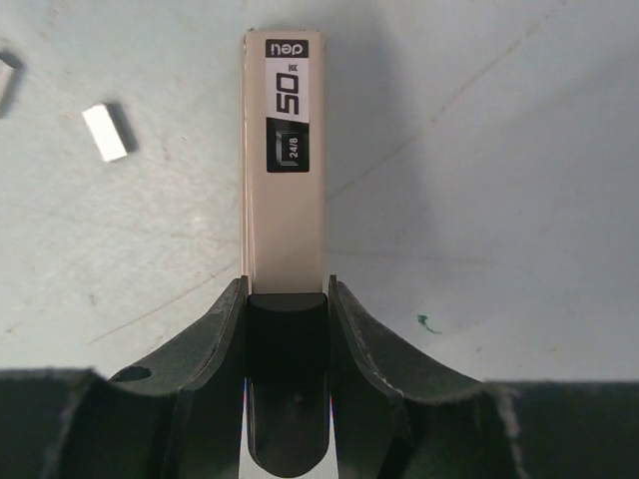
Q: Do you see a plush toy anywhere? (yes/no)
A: No
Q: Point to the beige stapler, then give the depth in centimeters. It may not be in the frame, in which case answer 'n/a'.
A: column 285, row 151, 13.0cm
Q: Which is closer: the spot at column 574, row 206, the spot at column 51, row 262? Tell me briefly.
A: It looks like the spot at column 574, row 206 is nearer.
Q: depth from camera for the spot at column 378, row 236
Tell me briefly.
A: The depth is 17.8cm.
